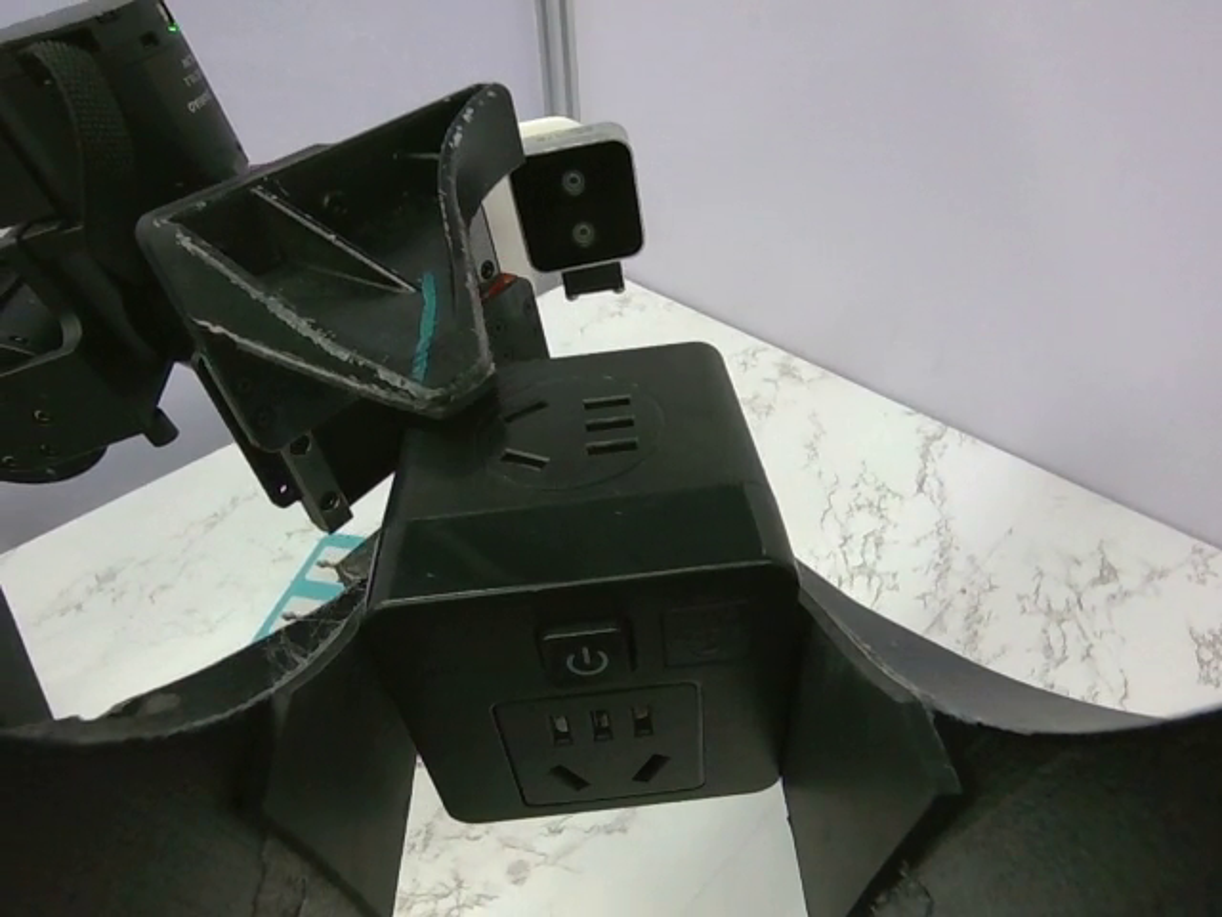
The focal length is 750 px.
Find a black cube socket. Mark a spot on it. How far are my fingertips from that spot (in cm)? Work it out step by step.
Where the fingertips would meet: at (598, 564), depth ≈ 14.9 cm
Black cube socket: at (587, 621), depth ≈ 9.9 cm
Ahead = object depth - fingertip depth = 9.9 - 14.9 = -5.0 cm
Right of the fingertips ≈ -0.1 cm
Down from the fingertips ≈ 0.1 cm
Distance = sqrt(ahead^2 + right^2 + down^2) = sqrt((-5.0)^2 + (-0.1)^2 + 0.1^2) = 5.0 cm
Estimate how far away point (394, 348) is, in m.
0.129
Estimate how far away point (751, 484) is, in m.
0.109
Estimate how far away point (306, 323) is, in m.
0.134
